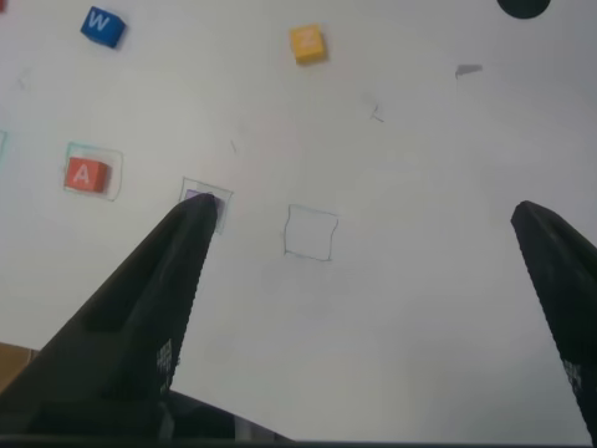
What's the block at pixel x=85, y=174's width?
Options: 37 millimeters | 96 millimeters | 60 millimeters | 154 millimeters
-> 37 millimeters
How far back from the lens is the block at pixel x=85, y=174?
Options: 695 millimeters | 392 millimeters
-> 392 millimeters
